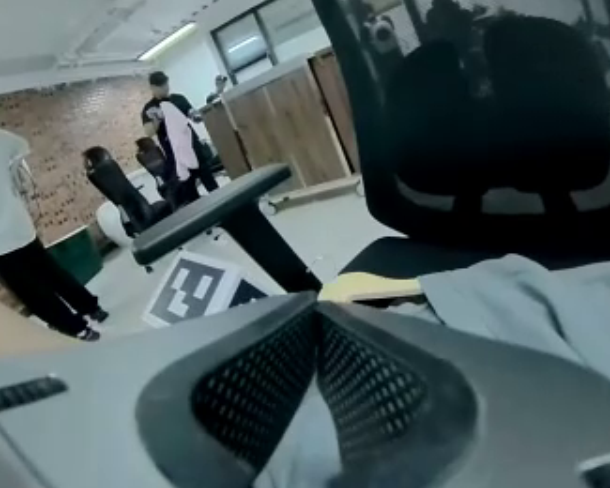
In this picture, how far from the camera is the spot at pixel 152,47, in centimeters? roughly 332.9 centimeters
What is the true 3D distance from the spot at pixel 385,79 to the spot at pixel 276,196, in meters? roughly 1.836 meters
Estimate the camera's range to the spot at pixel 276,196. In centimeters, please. roughly 218.1 centimeters
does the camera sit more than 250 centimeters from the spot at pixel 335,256 no
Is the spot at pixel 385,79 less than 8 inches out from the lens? no
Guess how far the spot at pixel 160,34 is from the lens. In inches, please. roughly 134.6 inches
